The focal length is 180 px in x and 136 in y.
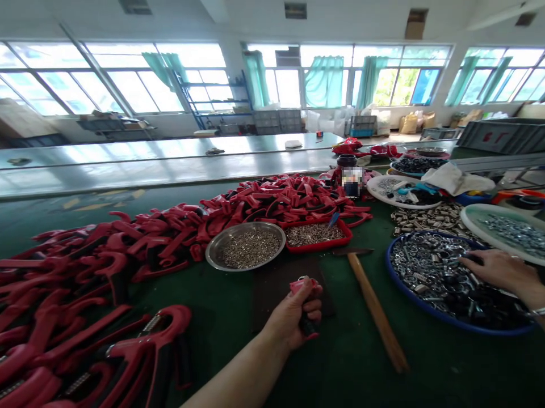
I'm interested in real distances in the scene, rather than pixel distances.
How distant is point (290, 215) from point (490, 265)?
1.507 ft

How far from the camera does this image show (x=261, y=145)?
6.003 meters

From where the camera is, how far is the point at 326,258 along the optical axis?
0.421 meters

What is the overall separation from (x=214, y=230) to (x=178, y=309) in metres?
0.232

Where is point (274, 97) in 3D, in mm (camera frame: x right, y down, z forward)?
(83, -3619, 4694)

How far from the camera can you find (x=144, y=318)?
1.222ft

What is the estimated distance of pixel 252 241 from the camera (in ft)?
1.667

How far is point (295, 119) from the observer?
496.2 cm

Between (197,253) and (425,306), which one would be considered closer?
(425,306)

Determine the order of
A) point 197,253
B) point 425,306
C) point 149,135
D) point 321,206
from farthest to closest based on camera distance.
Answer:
1. point 149,135
2. point 321,206
3. point 197,253
4. point 425,306

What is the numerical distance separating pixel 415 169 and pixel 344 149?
627 millimetres

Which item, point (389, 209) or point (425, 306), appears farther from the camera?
point (389, 209)

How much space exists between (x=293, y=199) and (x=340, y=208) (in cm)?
17.6

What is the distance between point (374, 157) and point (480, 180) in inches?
24.27

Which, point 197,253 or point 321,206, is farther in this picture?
point 321,206

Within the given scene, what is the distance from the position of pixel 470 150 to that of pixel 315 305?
193.6 centimetres

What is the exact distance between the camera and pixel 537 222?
14.47 inches

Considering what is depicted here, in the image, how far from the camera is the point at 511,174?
187.6cm

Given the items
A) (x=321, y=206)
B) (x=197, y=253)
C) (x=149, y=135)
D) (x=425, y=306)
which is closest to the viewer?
(x=425, y=306)

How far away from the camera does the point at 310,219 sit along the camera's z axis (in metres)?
0.517

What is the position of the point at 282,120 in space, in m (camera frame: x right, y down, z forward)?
(0.311, -3.037, 4.930)

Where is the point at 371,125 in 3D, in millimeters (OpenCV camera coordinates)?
(2816, -3010, 4620)

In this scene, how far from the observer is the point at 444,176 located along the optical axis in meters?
0.524
